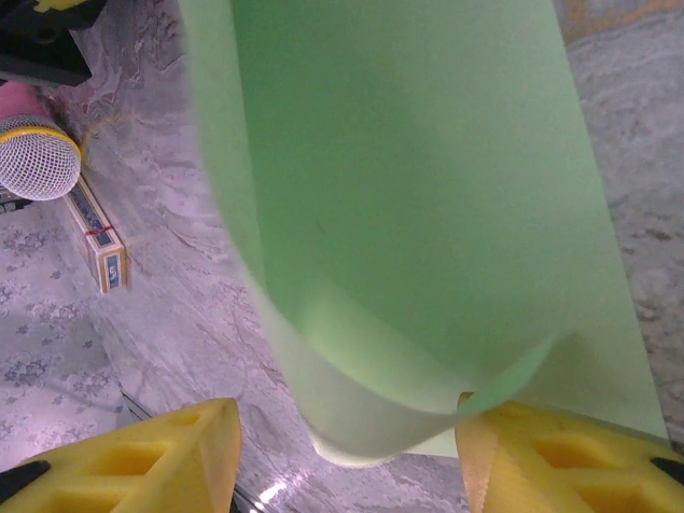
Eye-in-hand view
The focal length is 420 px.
estimated depth of the surface at x=442, y=345: 10.0 centimeters
range to the surface at x=215, y=42: 12.5 centimeters
the surface at x=445, y=383 camera range: 10.3 centimeters
the surface at x=445, y=383 / the surface at x=215, y=42 distance: 11.6 centimeters
the surface at x=435, y=14 z distance from camera: 7.4 centimeters
the surface at x=539, y=215/the surface at x=374, y=193 farther from lens: The surface at x=374, y=193
